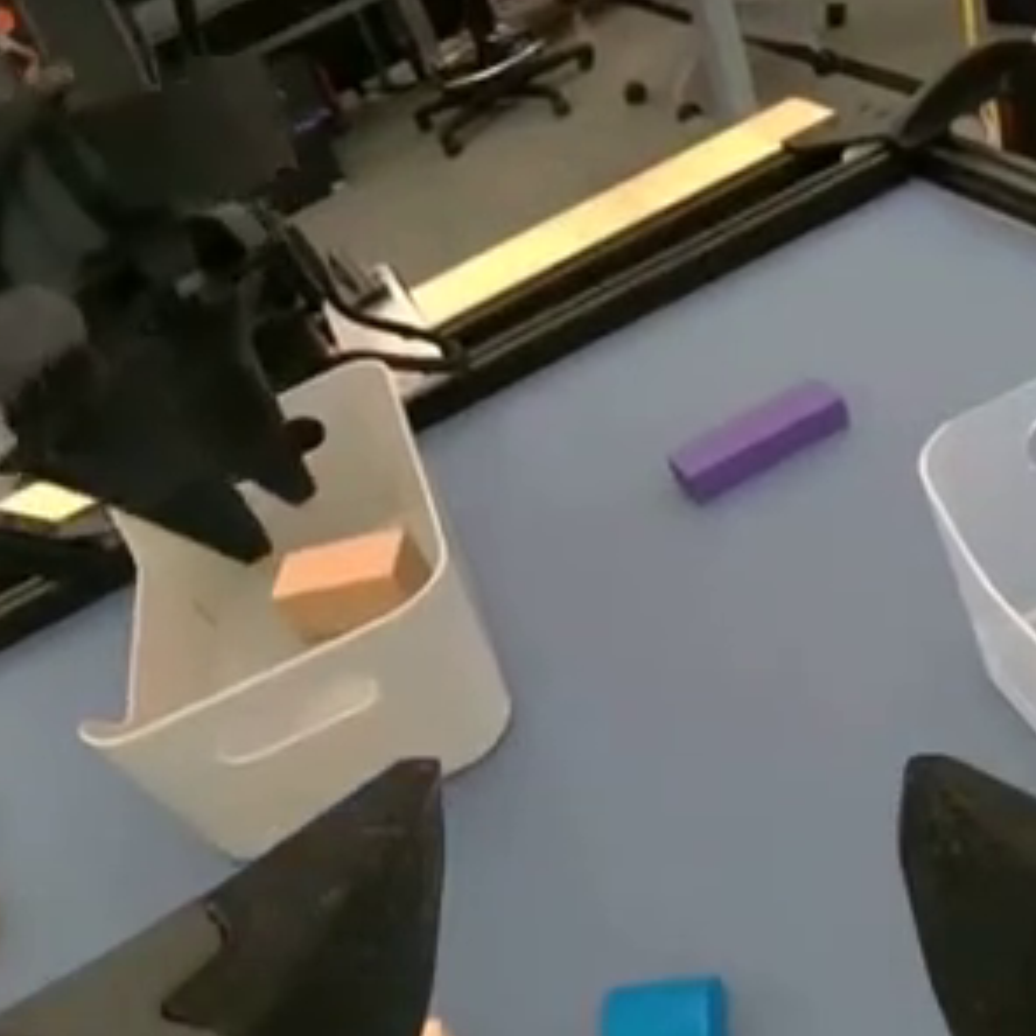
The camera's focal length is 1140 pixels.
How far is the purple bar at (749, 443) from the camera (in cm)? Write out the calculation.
Actual size ≈ 7.7 cm
Endpoints: (676, 483), (840, 396)
Size in pixels = √((840 − 676)² + (483 − 396)²) = 186 px
Distance from the camera = focal length × actual size / size in pixels = 1140 × 7.7 / 186 = 47.2 cm
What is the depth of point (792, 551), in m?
0.43
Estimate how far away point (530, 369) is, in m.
0.60
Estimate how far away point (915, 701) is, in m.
0.36
